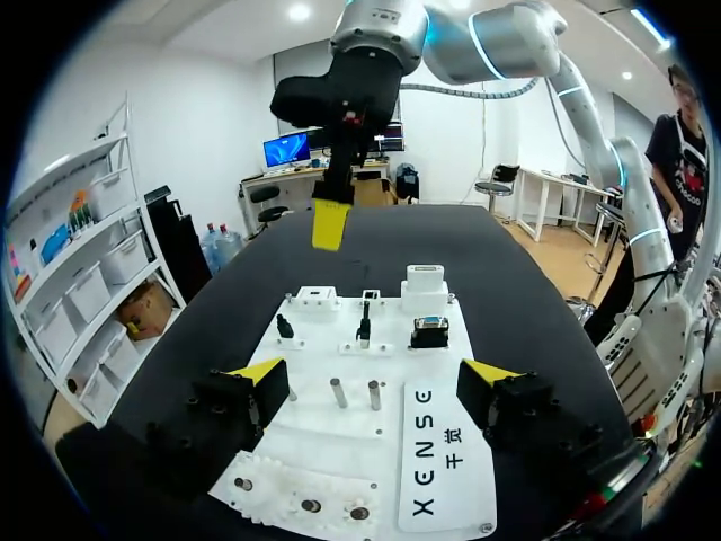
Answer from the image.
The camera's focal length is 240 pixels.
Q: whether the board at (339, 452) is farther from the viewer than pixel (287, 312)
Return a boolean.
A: False
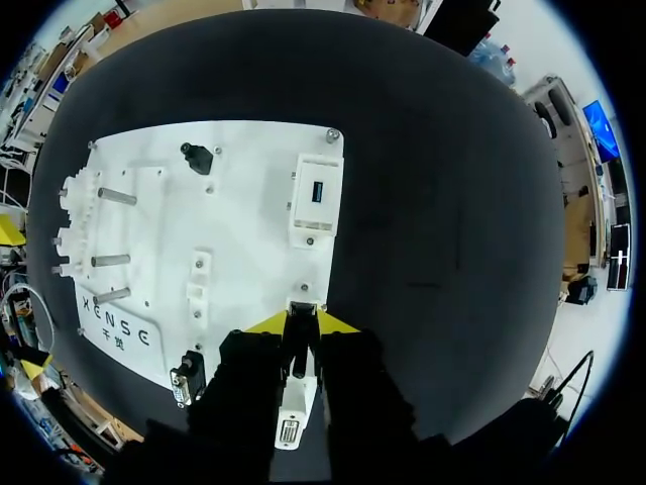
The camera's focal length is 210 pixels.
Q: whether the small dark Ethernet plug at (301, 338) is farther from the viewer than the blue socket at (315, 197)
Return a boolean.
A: False
